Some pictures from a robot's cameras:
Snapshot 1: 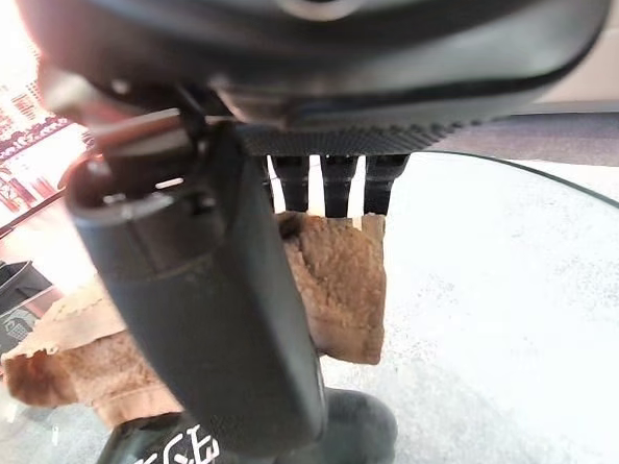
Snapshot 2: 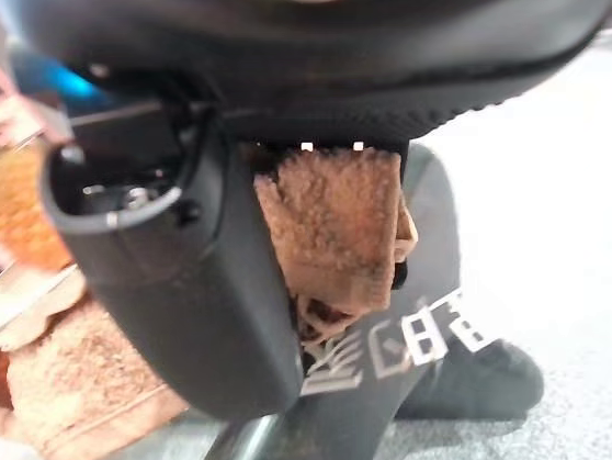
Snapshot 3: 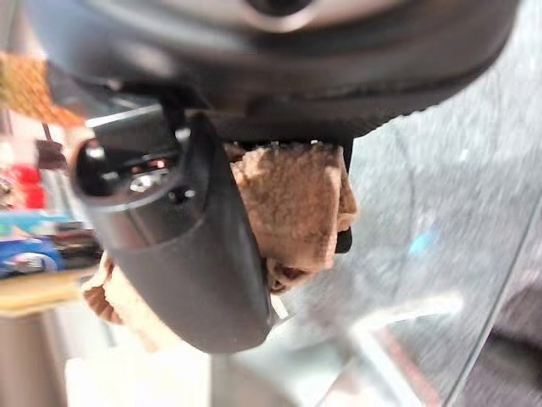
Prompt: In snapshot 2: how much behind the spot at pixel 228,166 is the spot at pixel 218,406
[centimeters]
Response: Something like 2.7 centimetres.

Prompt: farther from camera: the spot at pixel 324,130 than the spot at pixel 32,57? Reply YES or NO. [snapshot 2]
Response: YES

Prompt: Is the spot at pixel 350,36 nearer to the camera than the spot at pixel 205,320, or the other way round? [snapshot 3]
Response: The spot at pixel 350,36 is the nearer one.

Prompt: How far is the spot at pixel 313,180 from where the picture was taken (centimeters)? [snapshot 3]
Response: Roughly 9.8 centimetres from the viewpoint.

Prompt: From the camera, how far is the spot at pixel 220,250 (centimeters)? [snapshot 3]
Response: About 6.7 centimetres.

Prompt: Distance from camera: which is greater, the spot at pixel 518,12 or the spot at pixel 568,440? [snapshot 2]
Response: I'd go with the spot at pixel 568,440.

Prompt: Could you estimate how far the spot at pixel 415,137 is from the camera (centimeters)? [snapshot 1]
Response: I'd estimate 7.2 centimetres.

